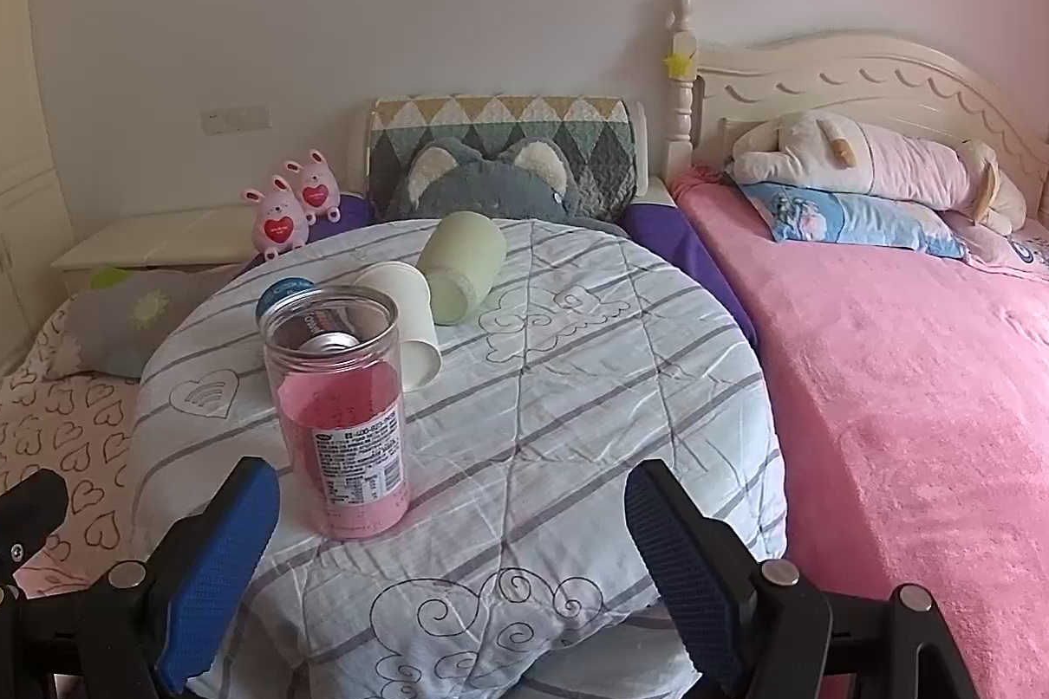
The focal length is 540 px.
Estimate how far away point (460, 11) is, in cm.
122.2
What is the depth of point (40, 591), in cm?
48.1
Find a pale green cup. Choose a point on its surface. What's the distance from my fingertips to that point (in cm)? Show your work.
Where the fingertips would meet: pixel (453, 475), depth ≈ 12.9 cm
Pale green cup: pixel (461, 260), depth ≈ 46.4 cm
Forward = object depth - fingertip depth = 46.4 - 12.9 = 33.5 cm
Right of the fingertips ≈ 1.0 cm
Down from the fingertips ≈ -9.6 cm
Distance = √(forward² + right² + down²) = √(33.5² + 1.0² + (-9.6)²) = 34.9 cm
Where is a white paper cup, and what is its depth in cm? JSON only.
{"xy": [404, 283], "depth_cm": 42.3}
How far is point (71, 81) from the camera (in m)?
1.45
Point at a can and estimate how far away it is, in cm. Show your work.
Location: (331, 341)
Edges: (279, 418), (402, 405)
Span in pixels = √((402 - 279)² + (418 - 405)²) = 124 px
True span ≈ 6.1 cm
Depth = focal length · true span / span in pixels = 540 · 6.1 / 124 = 26.6 cm
